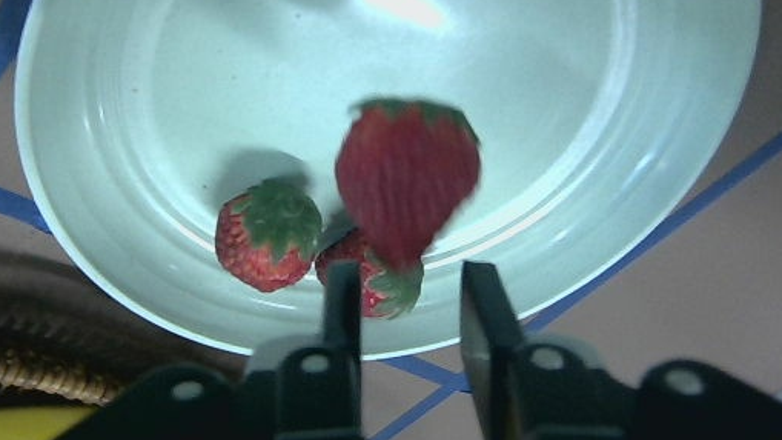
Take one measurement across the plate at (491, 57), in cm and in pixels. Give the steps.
Real span ~ 18.8 cm
Edges: (20, 57), (752, 57)
Apparent span = 752 - 20 = 732 px
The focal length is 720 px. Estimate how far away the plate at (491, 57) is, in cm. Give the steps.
Distance from the camera = focal length * real span / apparent span = 720 * 18.8 / 732 = 18.5 cm
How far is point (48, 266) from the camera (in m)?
0.23
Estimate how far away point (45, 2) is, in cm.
15.1
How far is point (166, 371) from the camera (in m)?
0.11
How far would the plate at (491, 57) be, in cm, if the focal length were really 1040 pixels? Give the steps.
Distance from the camera = focal length * real span / apparent span = 1040 * 18.8 / 732 = 26.7 cm
